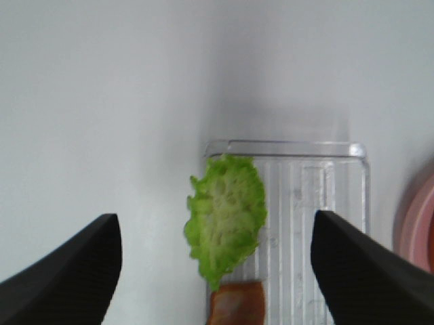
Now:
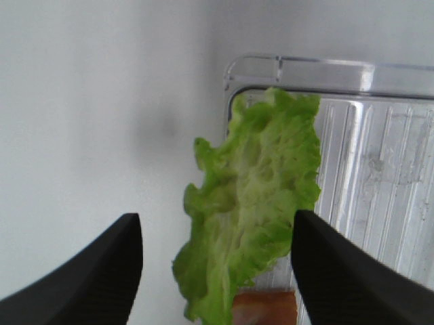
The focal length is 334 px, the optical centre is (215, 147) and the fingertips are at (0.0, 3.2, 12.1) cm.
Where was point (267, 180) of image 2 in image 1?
[233, 204]
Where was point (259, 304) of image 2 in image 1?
[238, 291]
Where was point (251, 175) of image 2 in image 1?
[222, 200]
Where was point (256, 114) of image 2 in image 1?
[219, 165]
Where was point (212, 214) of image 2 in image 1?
[201, 214]
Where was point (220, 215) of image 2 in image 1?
[206, 216]
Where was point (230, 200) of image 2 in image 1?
[210, 208]
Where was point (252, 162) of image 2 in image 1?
[222, 192]
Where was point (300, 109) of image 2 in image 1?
[244, 163]
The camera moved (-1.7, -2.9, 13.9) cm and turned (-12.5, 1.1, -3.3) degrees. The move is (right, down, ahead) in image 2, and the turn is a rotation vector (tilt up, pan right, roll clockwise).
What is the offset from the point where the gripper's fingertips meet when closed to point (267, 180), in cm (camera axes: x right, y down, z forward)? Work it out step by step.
Match in image 1: (233, 204)
Lens distortion: small
Corrected for the turn = (233, 204) rotated by (12.5, -1.1, 3.3) degrees = (225, 131)
Disparity in y = 131 - 180 = -49 px
Pixels from centre = 131 - 147 = -16 px
Depth = (focal length * move down - pixels from centre * move ahead) / disparity = (334 * (-2.9) - (-16) * 13.9) / (-49) = (-968.6 - (-222.4)) / (-49) = -746.2 / (-49) = 15.2 cm
Right of the camera = (x - centre x) * depth / focal length = (267 - 215) * 15.2 / 334 = 2.4 cm
Down from the camera = (y - centre y) * depth / focal length = (180 - 147) * 15.2 / 334 = 1.5 cm
From the fingertips = (right, down, depth) - fingertips = (2.4, 1.5, 15.2) - (0.0, 3.2, 12.1) = (2.4, -1.7, 3.1) cm
If I closed now, would that point be between the fingertips? no
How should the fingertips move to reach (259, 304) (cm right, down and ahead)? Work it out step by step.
Match in image 1: (238, 291)
Lens distortion: small
Corrected for the turn = (238, 291) rotated by (12.5, -1.1, 3.3) degrees = (224, 212)
Disparity in y = 212 - 304 = -92 px
Pixels from centre = 212 - 147 = 65 px
Depth = (focal length * move down - pixels from centre * move ahead) / disparity = (334 * (-2.9) - 65 * 13.9) / (-92) = (-968.6 - 903.5) / (-92) = -1872.1 / (-92) = 20.3 cm
Right of the camera ≈ 2.6 cm
Down from the camera ≈ 9.4 cm
From the fingertips = (right, down, depth) - fingertips = (2.6, 9.4, 20.3) - (0.0, 3.2, 12.1) = (2.6, 6.2, 8.2) cm
If I closed now, would that point be between the fingertips? no
